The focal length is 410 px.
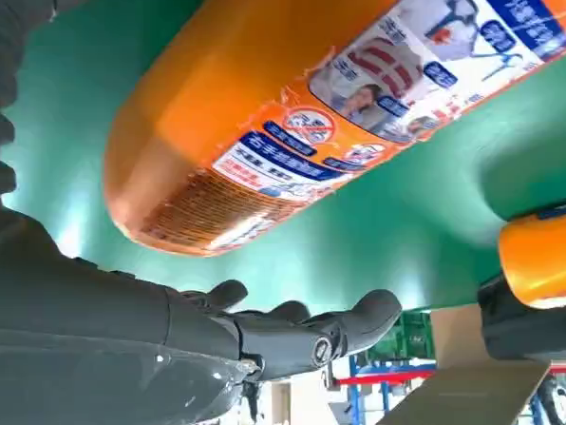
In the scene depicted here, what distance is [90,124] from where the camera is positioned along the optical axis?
0.244 m

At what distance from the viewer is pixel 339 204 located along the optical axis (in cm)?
34.1

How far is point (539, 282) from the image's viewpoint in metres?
0.320

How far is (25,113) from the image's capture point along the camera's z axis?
0.776 feet

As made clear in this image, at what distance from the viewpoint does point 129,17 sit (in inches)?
6.91
